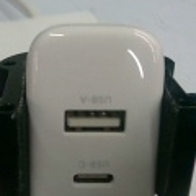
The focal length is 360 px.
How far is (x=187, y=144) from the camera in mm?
89

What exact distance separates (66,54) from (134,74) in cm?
1.7

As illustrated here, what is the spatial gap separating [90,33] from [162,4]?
0.974 feet

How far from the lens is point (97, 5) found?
349 millimetres

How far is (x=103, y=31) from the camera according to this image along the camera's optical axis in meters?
0.085

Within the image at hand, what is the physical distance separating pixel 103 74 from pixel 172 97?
1.8 centimetres

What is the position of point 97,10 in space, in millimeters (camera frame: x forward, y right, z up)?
(344, -2, 84)

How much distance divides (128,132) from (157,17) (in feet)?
0.915

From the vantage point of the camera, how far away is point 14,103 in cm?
8.4

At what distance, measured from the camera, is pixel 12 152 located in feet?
0.272

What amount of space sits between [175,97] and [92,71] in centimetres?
2.2

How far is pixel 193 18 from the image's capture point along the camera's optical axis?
35.6 centimetres

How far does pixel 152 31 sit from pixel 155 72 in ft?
0.836

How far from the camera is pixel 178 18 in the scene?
0.353 metres

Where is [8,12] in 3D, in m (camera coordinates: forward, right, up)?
(0.325, -0.084, 0.080)

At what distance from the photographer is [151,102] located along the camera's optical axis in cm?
8.9

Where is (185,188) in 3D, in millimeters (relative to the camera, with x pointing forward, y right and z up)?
(92, 22, -23)

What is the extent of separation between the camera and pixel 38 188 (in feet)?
0.296
